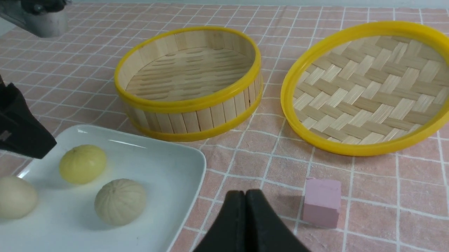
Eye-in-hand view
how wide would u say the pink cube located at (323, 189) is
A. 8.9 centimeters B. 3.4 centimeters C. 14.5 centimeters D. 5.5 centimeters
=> B
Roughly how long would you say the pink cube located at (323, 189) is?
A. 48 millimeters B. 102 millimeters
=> A
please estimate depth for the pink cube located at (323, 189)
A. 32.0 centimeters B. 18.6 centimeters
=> A
